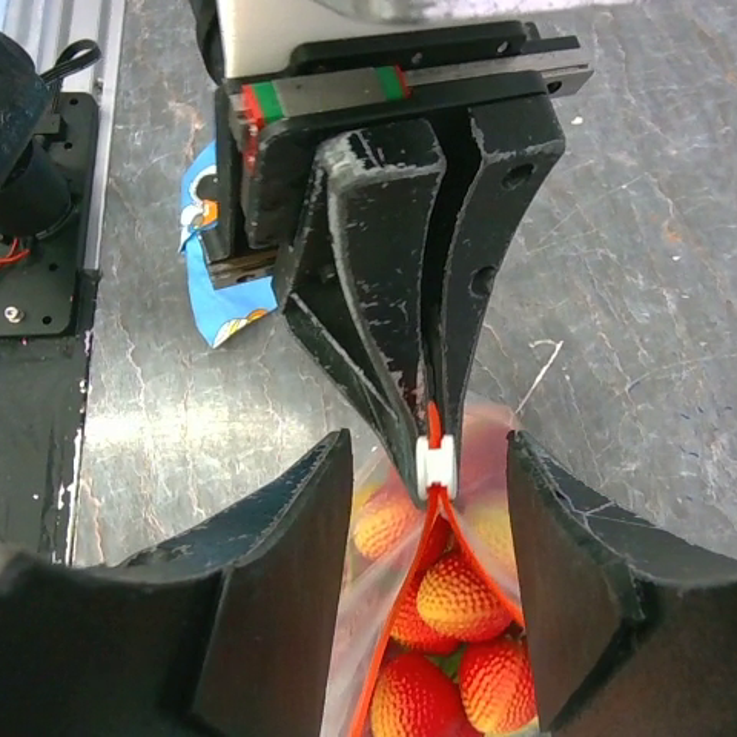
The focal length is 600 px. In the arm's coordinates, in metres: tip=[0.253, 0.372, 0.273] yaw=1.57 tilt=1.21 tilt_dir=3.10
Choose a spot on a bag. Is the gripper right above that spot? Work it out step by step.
Bag: at (430, 651)
Going straight down, the gripper lands at: (420, 453)
Error right in the picture ≈ 0.015 m
Error up in the picture ≈ -0.065 m
Picture right, in the arm's axes = (cos(yaw), sin(yaw)) = (cos(1.57), sin(1.57)) = (0.001, 1.000)
Picture up, in the arm's axes = (-sin(yaw), cos(yaw)) = (-1.000, 0.001)
Move = error right · picture right + error up · picture up = 0.015 · (0.001, 1.000) + (-0.065) · (-1.000, 0.001) = (0.065, 0.015) m
Goal = tip + move = (0.253, 0.372) + (0.065, 0.015) = (0.318, 0.387) m
Length of the move = √(0.065² + 0.015²) = 0.067 m
Lined up (within 0.02 m)? 0.067 ≥ 0.02, so no
